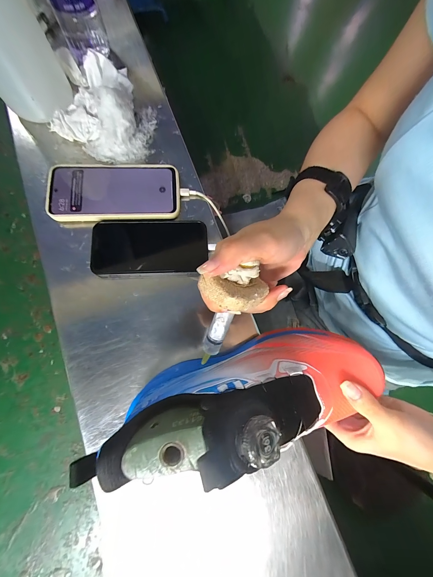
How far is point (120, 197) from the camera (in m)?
0.31
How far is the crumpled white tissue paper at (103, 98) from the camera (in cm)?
32.8
